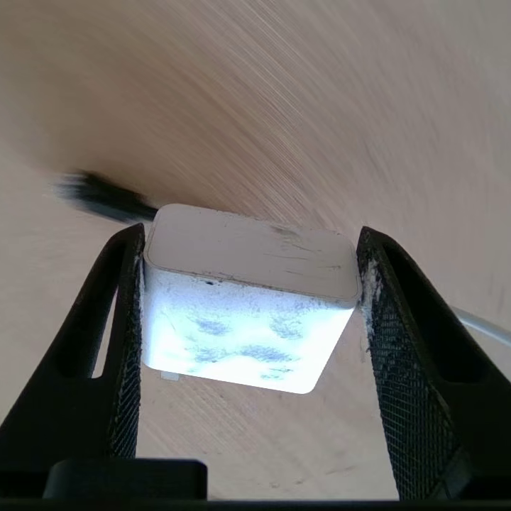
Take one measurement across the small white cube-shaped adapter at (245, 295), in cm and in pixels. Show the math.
Real span ≈ 4.9 cm
Edge pixels: (234, 382), (256, 220)
Span in the image = √((256 - 234)² + (382 - 220)²) = 163 px
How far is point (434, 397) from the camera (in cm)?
7.5
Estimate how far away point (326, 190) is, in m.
0.140
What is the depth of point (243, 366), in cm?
13.3
